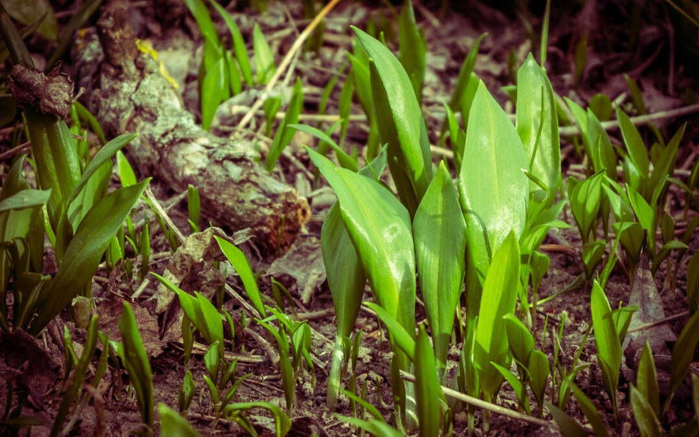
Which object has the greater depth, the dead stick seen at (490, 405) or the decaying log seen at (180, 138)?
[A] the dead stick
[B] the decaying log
B
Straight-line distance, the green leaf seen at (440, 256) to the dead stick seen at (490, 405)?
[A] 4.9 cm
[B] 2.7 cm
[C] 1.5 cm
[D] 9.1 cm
D
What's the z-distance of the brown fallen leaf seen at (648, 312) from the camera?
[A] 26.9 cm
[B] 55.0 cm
B
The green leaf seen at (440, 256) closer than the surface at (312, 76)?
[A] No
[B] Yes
B
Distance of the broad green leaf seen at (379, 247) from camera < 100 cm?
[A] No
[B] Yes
B
